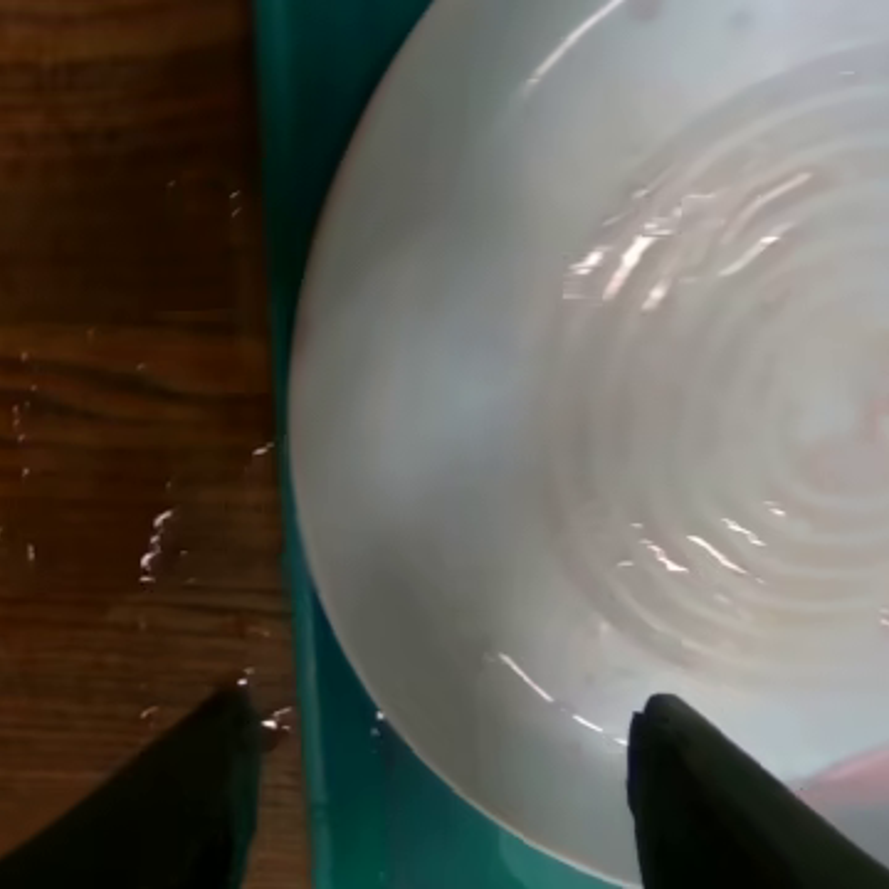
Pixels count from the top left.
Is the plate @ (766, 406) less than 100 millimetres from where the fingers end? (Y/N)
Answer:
Y
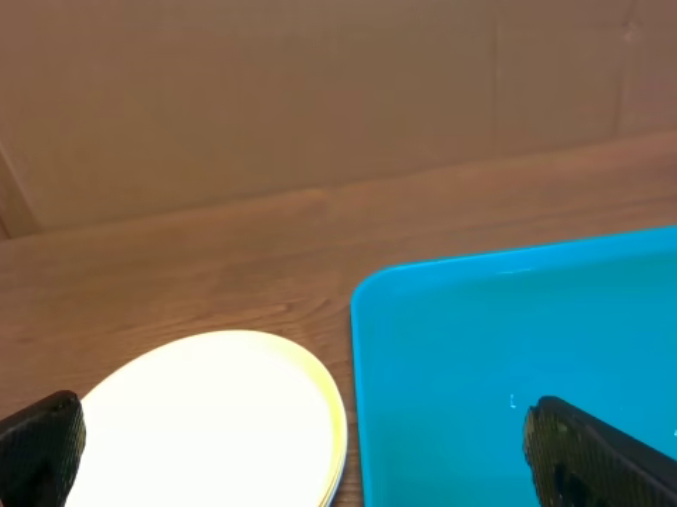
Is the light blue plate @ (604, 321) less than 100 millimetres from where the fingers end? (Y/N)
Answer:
N
